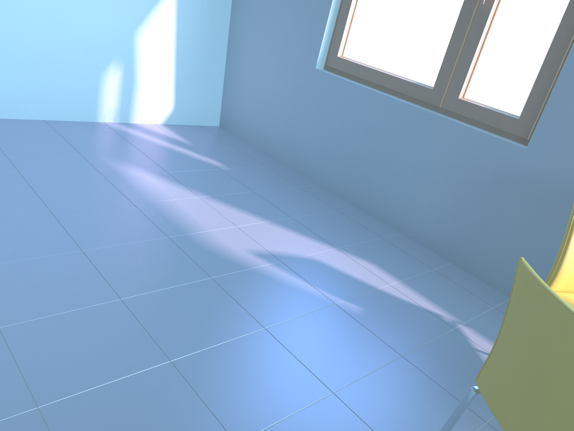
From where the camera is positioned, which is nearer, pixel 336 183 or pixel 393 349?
pixel 393 349

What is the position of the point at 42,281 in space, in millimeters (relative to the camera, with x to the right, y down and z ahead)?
(-864, 233, 1755)

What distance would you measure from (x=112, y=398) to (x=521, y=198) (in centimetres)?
202

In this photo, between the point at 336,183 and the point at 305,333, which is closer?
the point at 305,333

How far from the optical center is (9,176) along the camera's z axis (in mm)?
2422

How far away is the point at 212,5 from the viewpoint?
375 centimetres

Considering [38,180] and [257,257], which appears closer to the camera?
[257,257]

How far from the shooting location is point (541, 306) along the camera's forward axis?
101 cm

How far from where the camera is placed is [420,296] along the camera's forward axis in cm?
231

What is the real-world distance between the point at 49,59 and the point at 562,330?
3195 millimetres

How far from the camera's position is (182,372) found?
59.7 inches

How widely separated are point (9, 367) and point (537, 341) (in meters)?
1.35

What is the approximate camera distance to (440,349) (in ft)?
6.42

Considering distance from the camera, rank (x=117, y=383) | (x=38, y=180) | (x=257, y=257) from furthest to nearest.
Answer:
(x=38, y=180)
(x=257, y=257)
(x=117, y=383)

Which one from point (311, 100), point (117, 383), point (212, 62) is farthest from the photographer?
point (212, 62)

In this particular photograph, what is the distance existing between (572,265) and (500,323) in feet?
1.91

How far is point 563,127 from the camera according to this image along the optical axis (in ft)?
7.38

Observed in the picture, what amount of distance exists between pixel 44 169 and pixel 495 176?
2.31m

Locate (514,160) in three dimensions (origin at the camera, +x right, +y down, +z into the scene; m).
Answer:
(1.11, -0.27, 2.42)

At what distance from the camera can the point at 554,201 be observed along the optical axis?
2312 millimetres

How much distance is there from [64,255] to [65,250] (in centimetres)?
3

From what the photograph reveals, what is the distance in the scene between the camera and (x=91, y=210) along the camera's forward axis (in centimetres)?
231

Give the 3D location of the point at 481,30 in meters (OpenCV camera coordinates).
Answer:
(0.99, -0.94, 2.52)
